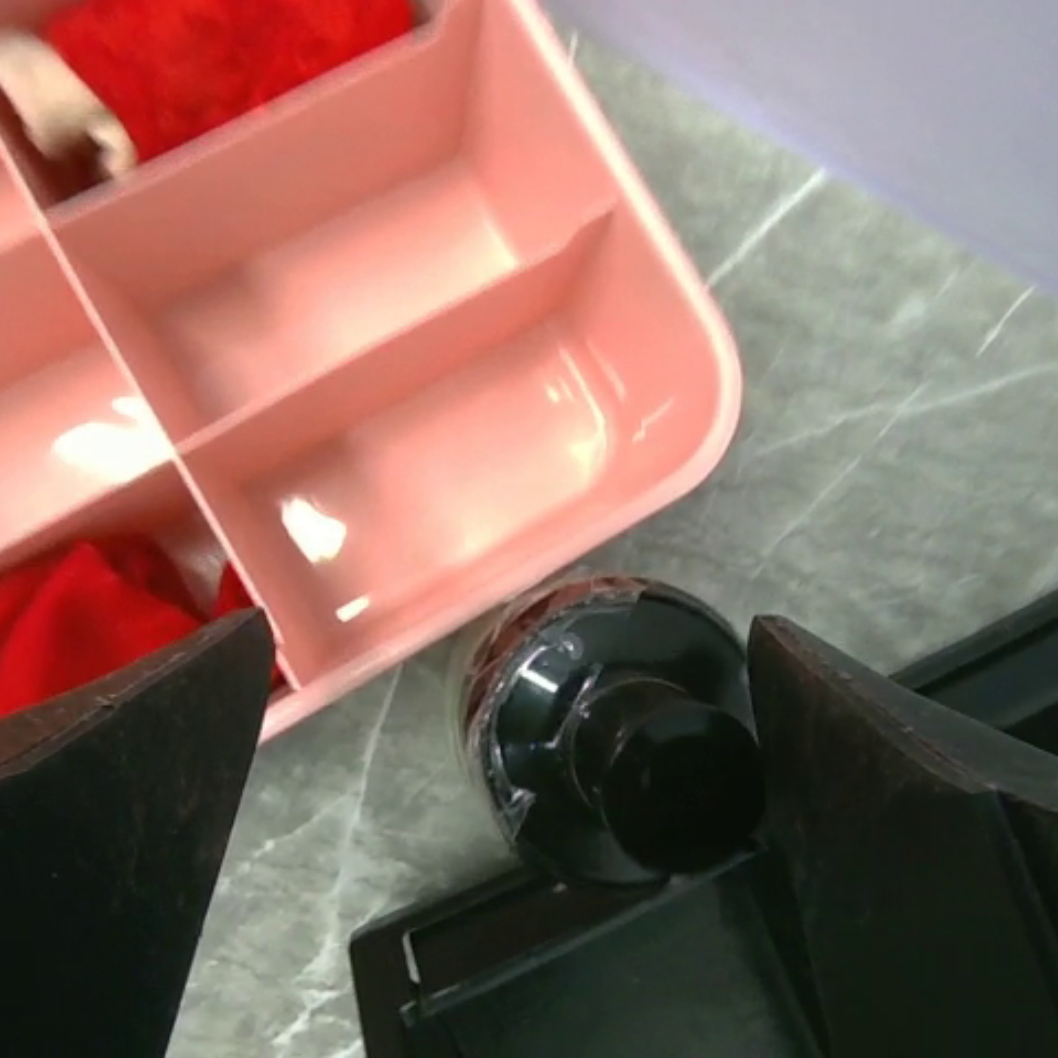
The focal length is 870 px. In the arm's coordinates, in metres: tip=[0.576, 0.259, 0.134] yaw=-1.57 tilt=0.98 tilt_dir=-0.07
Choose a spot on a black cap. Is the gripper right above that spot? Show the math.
Black cap: at (618, 739)
Going straight down, the gripper lands at: (499, 630)
Gap right in the image ≈ 0.016 m
Gap up in the image ≈ -0.016 m
Image right, in the arm's axes = (cos(yaw), sin(yaw)) = (cos(-1.57), sin(-1.57)) = (0.001, -1.000)
Image up, in the arm's axes = (-sin(yaw), cos(yaw)) = (1.000, 0.001)
Move = gap right * image right + gap up * image up = 0.016 * (0.001, -1.000) + (-0.016) * (1.000, 0.001) = (-0.016, -0.016) m
New position = tip + move = (0.576, 0.259) + (-0.016, -0.016) = (0.560, 0.243) m
Length of the move = sqrt((-0.016)^2 + (-0.016)^2) = 0.023 m
Lined up (within 0.02 m)? 0.023 >= 0.02, so no
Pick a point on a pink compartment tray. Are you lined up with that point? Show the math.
Pink compartment tray: at (673, 375)
Going straight down, the gripper lands at: (499, 630)
Gap right in the image ≈ 0.044 m
Gap up in the image ≈ 0.060 m
Image right, in the arm's axes = (cos(yaw), sin(yaw)) = (cos(-1.57), sin(-1.57)) = (0.001, -1.000)
Image up, in the arm's axes = (-sin(yaw), cos(yaw)) = (1.000, 0.001)
Move = gap right * image right + gap up * image up = 0.044 * (0.001, -1.000) + 0.060 * (1.000, 0.001) = (0.060, -0.044) m
New position = tip + move = (0.576, 0.259) + (0.060, -0.044) = (0.636, 0.215) m
Length of the move = sqrt(0.060^2 + (-0.044)^2) = 0.074 m
Lined up (within 0.02 m)? 0.074 >= 0.02, so no
